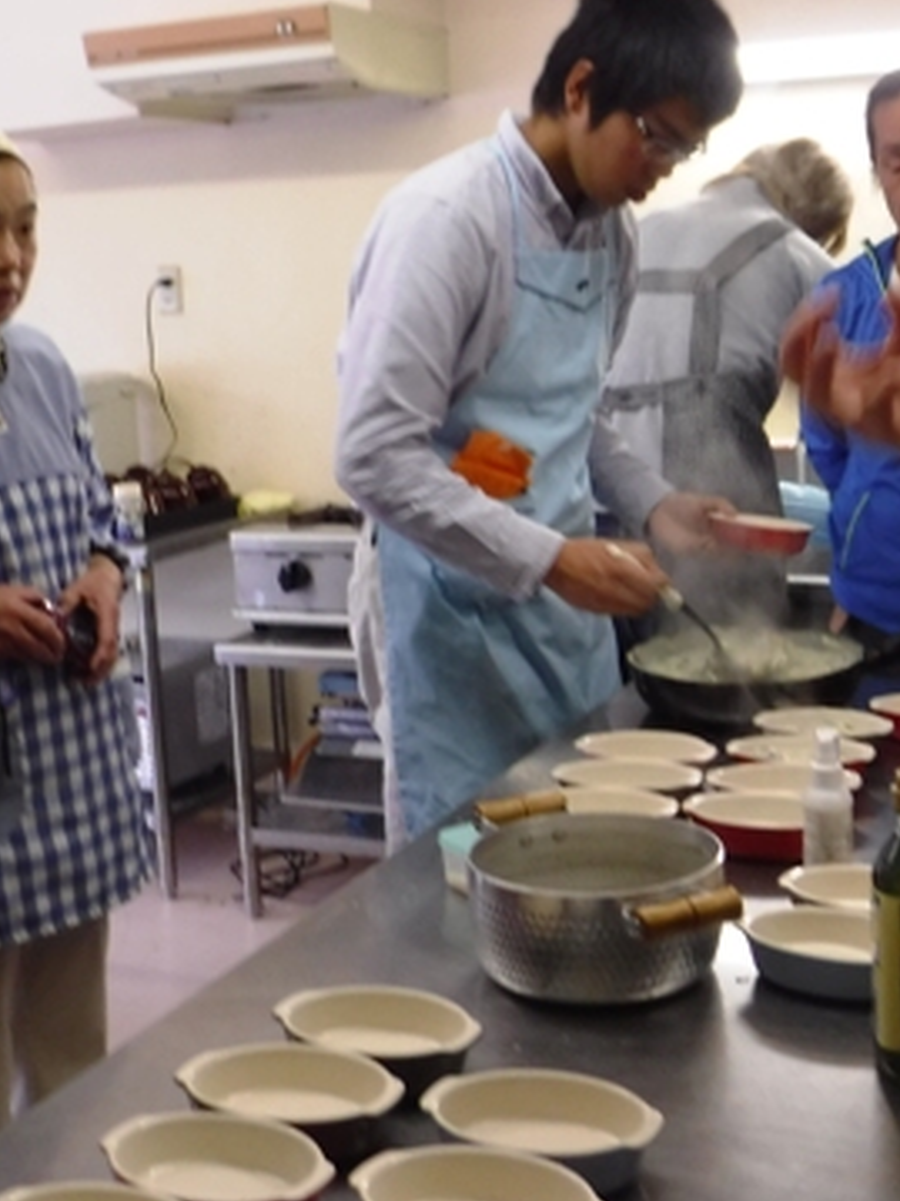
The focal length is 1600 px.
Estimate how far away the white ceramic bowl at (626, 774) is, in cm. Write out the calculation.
Edge pixels: (552, 769), (701, 779)
True span ≈ 15.5 cm
Apparent span = √((701 - 552)² + (779 - 769)²) = 149 px
Depth = focal length · true span / apparent span = 1600 · 15.5 / 149 = 166.4 cm
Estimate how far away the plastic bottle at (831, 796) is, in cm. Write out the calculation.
Edge pixels: (828, 725), (828, 863)
True span ≈ 12.2 cm
Apparent span = 863 - 725 = 138 px
Depth = focal length · true span / apparent span = 1600 · 12.2 / 138 = 141.4 cm
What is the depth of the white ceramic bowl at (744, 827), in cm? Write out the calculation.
Edge pixels: (684, 812), (804, 819)
True span ≈ 11.3 cm
Apparent span = √((804 - 684)² + (819 - 812)²) = 120 px
Depth = focal length · true span / apparent span = 1600 · 11.3 / 120 = 150.7 cm
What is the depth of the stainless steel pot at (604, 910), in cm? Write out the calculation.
Edge pixels: (471, 910), (742, 910)
True span ≈ 20.1 cm
Apparent span = 742 - 471 = 271 px
Depth = focal length · true span / apparent span = 1600 · 20.1 / 271 = 118.7 cm
